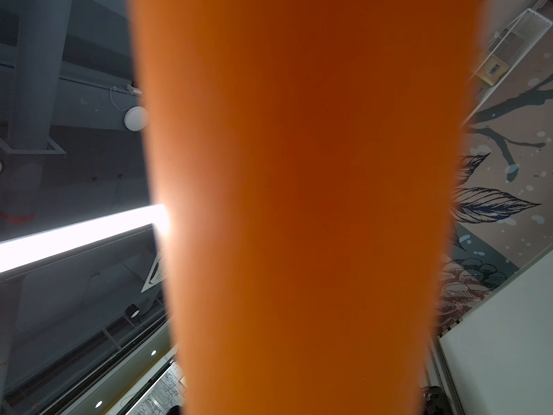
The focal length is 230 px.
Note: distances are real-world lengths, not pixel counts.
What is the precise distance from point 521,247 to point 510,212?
0.294 feet

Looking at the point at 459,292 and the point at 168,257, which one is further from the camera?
the point at 459,292

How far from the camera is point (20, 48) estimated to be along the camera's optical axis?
1.18 metres

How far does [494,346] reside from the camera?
470 millimetres

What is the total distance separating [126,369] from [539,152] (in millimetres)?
825

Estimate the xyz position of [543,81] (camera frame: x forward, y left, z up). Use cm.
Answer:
(49.9, -60.4, 26.5)

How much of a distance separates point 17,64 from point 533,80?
205.1cm

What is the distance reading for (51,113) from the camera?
4.647ft

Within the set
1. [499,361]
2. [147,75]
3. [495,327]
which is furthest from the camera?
[495,327]

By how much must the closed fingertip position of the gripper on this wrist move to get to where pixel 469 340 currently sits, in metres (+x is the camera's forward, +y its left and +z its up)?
(0.434, -0.446, -0.240)

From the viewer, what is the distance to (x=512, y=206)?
1.853 ft

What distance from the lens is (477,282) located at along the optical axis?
24.59 inches

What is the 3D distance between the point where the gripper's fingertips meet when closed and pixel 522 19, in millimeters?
690

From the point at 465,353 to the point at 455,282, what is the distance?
0.618 feet

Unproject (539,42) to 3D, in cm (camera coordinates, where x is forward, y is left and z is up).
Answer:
(48.9, -58.3, 34.1)

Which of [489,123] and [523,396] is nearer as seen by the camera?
[523,396]

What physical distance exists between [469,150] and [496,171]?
8.0 cm

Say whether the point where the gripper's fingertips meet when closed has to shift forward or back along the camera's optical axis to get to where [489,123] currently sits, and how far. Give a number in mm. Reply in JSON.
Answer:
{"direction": "forward", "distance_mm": 456}

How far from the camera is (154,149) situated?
7.1 cm

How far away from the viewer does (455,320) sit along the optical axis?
62.5 centimetres

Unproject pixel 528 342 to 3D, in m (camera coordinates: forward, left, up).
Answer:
(0.419, -0.470, -0.236)

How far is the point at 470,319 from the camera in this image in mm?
563

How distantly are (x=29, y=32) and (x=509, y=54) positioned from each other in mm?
1865

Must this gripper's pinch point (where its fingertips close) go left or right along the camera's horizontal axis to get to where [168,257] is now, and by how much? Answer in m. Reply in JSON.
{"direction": "left", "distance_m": 0.038}

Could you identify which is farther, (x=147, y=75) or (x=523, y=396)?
(x=523, y=396)

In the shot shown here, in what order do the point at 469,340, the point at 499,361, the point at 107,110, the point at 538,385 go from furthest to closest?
the point at 107,110
the point at 469,340
the point at 499,361
the point at 538,385

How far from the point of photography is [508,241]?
0.58 meters
